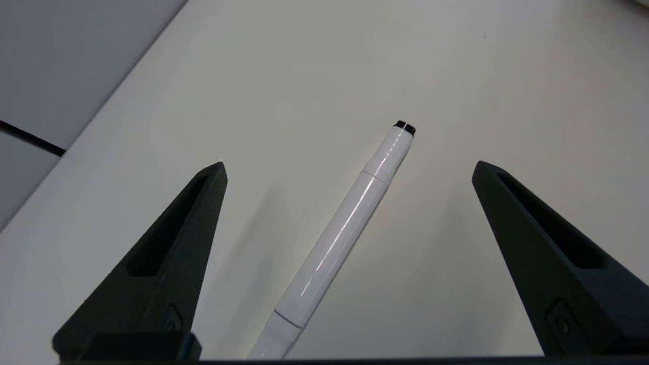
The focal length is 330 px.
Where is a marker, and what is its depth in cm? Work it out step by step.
Location: (350, 223)
Endpoints: (320, 236), (348, 253)
Size in pixels = sqrt((348 - 320)^2 + (253 - 236)^2) = 33 px
Real size ≈ 1.8 cm
Depth = focal length * real size / size in pixels = 330 * 1.8 / 33 = 18.0 cm
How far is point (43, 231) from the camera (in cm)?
19.0
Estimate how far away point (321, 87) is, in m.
0.205
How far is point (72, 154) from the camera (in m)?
0.201
